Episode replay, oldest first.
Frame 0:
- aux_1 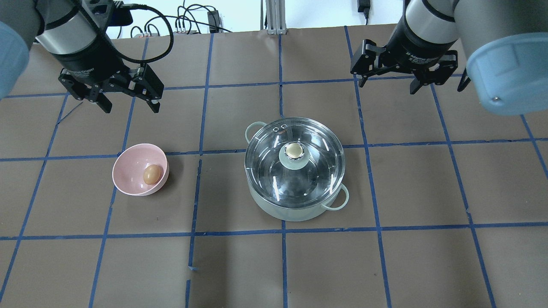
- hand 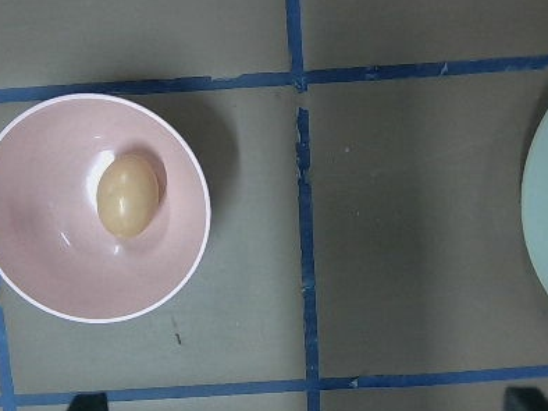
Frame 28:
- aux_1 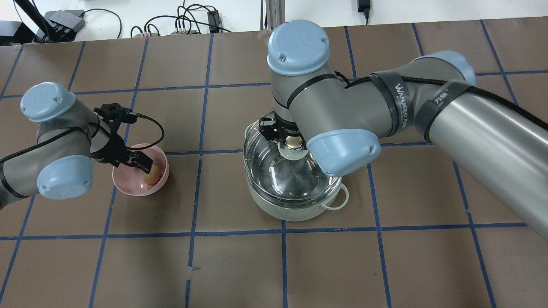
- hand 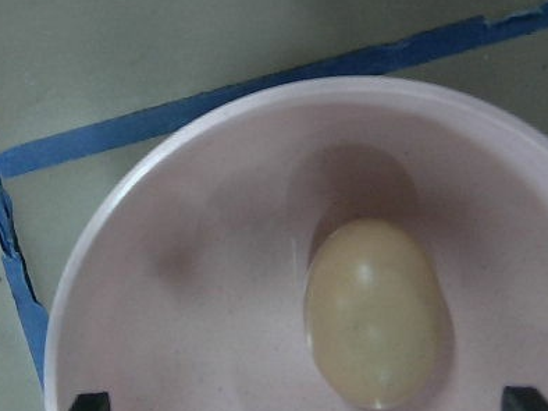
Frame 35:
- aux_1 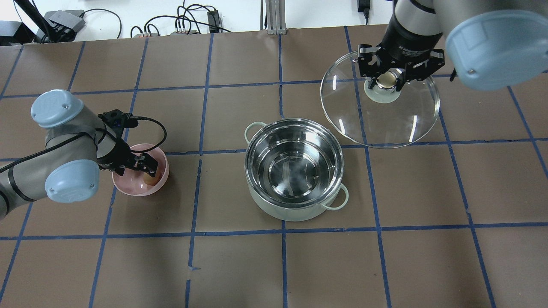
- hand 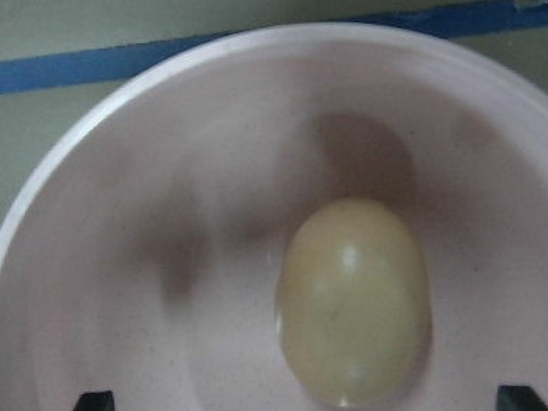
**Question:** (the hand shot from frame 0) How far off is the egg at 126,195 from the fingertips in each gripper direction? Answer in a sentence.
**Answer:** Relative to the gripper's fingertips, the egg at 126,195 is positioned 9.8cm to the left, 1.5cm up and 28.0cm forward.

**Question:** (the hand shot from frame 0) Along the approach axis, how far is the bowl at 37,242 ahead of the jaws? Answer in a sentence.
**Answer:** Ignoring sideways offset, the bowl at 37,242 is ahead of the fingertips along the gripper's pointing direction by 28.8cm.

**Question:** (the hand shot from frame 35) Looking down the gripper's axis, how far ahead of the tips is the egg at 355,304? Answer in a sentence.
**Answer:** Only counting the approach direction, the egg at 355,304 is forward of the fingertip plane by 1.0cm.

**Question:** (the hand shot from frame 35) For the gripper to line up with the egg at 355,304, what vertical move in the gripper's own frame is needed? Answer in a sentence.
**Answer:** To line the gripper up with the egg at 355,304 in its own frame, it must move 2.3cm up.

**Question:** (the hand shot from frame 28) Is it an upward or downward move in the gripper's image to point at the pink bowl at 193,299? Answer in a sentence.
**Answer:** Pointing the TCP at the pink bowl at 193,299 means moving it in the image up.

